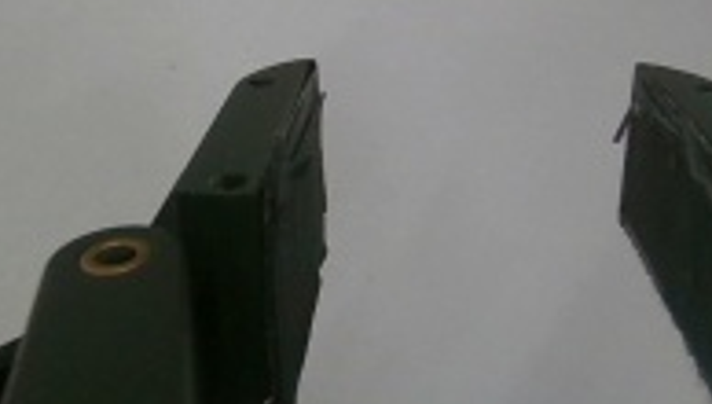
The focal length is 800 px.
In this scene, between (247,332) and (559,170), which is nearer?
(247,332)

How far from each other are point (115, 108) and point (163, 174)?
19 millimetres

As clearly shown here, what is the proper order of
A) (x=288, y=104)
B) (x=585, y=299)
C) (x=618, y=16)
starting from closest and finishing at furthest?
(x=288, y=104), (x=585, y=299), (x=618, y=16)

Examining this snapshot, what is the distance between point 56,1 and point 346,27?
68mm

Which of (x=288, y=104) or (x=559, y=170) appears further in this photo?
(x=559, y=170)

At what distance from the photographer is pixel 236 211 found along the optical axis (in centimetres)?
8.2

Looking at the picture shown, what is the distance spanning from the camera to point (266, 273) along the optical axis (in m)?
0.08

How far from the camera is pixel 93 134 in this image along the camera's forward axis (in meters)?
0.18

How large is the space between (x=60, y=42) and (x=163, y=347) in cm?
13.7

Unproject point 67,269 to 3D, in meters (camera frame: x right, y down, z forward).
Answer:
(-0.027, 0.006, 0.078)

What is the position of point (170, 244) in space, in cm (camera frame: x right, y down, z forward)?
(-1.8, 0.4, 8.1)

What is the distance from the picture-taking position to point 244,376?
8.5 centimetres

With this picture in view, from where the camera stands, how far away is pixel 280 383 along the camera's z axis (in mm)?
87

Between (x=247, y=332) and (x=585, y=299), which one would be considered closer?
(x=247, y=332)

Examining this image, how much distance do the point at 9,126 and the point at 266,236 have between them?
4.54 inches

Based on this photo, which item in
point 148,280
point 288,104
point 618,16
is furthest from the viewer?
point 618,16

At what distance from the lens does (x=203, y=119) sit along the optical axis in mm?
185

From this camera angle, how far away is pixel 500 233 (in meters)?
0.19

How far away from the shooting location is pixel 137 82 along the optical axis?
0.607 feet

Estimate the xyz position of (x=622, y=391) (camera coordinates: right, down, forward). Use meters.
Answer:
(0.061, 0.043, 0.181)

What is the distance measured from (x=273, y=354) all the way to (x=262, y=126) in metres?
0.03

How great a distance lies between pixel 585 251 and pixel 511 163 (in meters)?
0.03

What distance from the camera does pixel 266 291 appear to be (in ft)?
0.28
